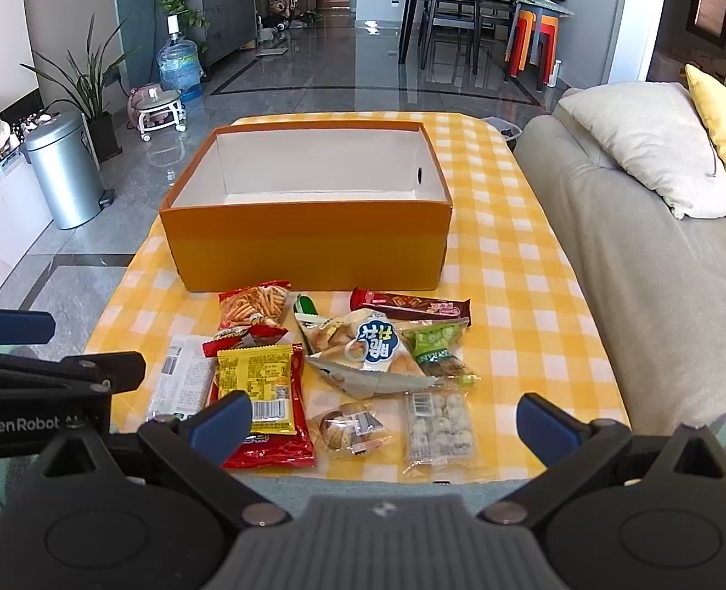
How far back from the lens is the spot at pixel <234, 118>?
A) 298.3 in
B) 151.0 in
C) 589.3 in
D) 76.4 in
D

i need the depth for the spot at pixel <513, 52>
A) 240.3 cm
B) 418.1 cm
A

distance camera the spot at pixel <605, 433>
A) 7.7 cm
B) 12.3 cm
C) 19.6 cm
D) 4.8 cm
A

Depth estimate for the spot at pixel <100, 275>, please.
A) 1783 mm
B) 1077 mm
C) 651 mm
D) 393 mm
B

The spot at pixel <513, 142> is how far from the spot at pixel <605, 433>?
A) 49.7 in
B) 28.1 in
A

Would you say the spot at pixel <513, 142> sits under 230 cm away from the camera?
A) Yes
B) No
A

